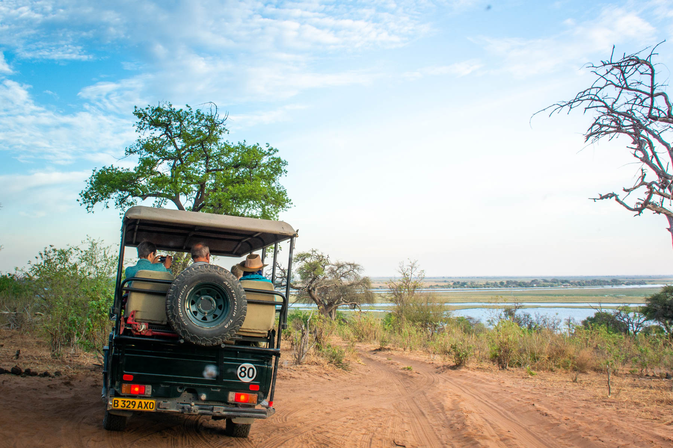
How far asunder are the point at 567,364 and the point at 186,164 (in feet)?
43.9

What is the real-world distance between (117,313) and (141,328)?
1.94ft

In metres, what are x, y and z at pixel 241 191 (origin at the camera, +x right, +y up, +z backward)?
(-3.14, 1.08, -14.80)

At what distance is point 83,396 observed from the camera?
22.0 ft

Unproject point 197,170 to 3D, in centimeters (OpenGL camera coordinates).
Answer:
(-503, 195, -1620)

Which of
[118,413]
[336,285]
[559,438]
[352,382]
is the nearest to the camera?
[118,413]

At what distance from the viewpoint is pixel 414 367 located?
12.2 m

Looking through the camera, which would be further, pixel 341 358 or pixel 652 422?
pixel 341 358

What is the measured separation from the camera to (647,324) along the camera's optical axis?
75.3 ft

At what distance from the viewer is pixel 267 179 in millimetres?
16984

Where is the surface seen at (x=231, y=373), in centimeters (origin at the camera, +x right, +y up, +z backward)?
(-112, -160, -476)

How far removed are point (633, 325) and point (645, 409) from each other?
63.4 feet

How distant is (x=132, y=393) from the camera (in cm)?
446

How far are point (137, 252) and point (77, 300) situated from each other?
16.7 ft

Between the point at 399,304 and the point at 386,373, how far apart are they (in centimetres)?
1243

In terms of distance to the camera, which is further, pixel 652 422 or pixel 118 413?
pixel 652 422

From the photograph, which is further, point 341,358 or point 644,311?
point 644,311

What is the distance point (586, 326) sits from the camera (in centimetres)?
2191

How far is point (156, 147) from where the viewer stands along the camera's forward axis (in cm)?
1631

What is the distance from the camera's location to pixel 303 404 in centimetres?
718

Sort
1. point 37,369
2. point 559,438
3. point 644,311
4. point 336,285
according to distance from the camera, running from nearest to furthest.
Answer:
point 559,438
point 37,369
point 644,311
point 336,285

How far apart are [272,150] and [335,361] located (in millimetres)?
9116

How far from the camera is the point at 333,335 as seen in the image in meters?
19.0
